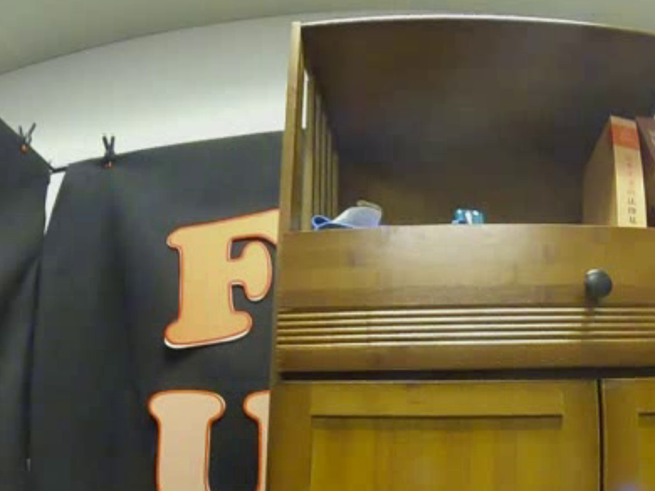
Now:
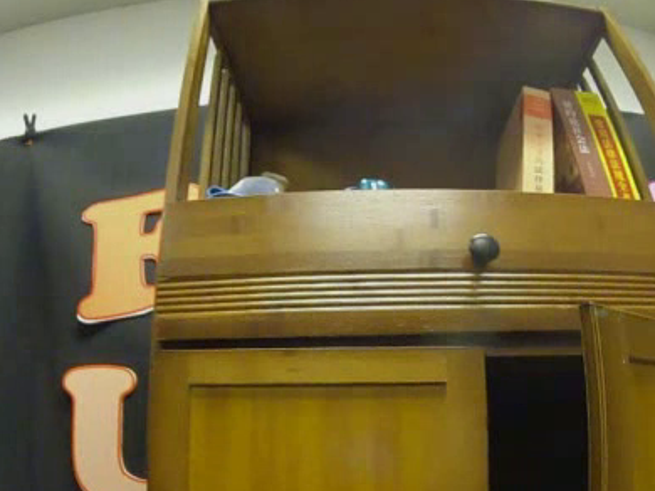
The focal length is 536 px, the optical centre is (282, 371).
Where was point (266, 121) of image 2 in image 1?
[353, 149]
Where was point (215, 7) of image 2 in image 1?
[305, 33]
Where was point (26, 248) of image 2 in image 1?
[108, 270]
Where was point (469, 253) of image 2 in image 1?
[582, 288]
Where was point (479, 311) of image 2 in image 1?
[590, 346]
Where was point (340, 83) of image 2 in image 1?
[429, 111]
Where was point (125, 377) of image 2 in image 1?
[213, 403]
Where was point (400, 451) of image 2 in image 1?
[517, 482]
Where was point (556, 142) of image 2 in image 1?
[646, 172]
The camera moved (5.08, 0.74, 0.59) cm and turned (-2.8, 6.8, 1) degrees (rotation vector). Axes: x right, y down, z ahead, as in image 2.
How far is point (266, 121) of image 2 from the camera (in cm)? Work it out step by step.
Same point in image 1: (353, 149)
Lens distortion: too large to triangulate
Depth by eye ~ 90.8 cm
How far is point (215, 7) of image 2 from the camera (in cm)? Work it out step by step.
Same point in image 1: (305, 33)
Lens distortion: too large to triangulate
Depth by eye ~ 63.2 cm
